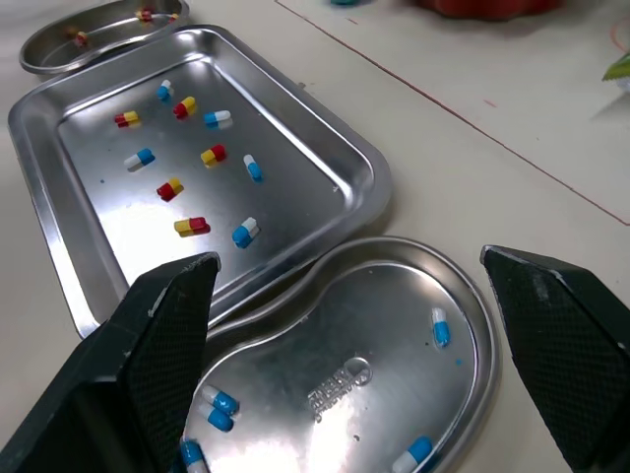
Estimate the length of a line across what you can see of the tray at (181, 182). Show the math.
True size ~ 21.1 cm
Opposite edges: (46, 237), (339, 119)
Size in the image = sqrt((339 - 46)**2 + (237 - 119)**2) = 316 px
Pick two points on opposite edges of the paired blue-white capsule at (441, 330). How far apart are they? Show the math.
True size ~ 2.0 cm
Opposite edges: (437, 308), (444, 346)
Size in the image = sqrt((444 - 437)**2 + (346 - 308)**2) = 39 px
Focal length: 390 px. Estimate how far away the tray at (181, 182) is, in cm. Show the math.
Depth = focal length * true size / size in the image = 390 * 21.1 / 316 = 26.0 cm
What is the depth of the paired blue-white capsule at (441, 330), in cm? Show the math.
Depth = focal length * true size / size in the image = 390 * 2.0 / 39 = 20.0 cm
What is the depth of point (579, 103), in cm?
29.7
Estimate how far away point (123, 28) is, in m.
0.442
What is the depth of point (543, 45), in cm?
34.5
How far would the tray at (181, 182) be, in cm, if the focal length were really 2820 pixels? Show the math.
Depth = focal length * true size / size in the image = 2820 * 21.1 / 316 = 188.3 cm
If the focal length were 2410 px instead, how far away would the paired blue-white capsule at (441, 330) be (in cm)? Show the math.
Depth = focal length * true size / size in the image = 2410 * 2.0 / 39 = 123.6 cm
